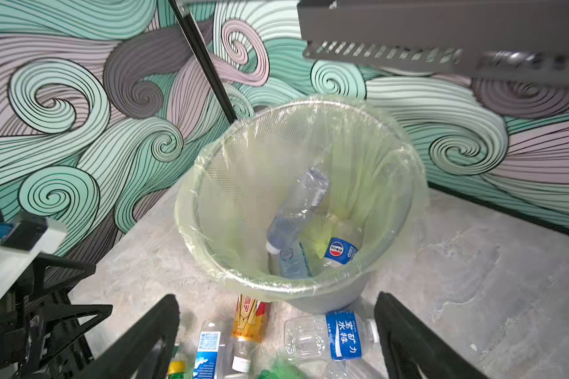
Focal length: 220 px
After a horizontal flip of this photo, the bottle at x=335, y=336 would be on which side of the gripper: right or left?

left

When the gripper slides sideways to push the white cap at x=241, y=363, which side of the gripper trails, left or right, from the camera's view?

right

If the white cap at x=241, y=363 rolls and bumps the bottle at x=335, y=336, does the bottle at x=335, y=336 get pushed left or right as the camera sees it?

right

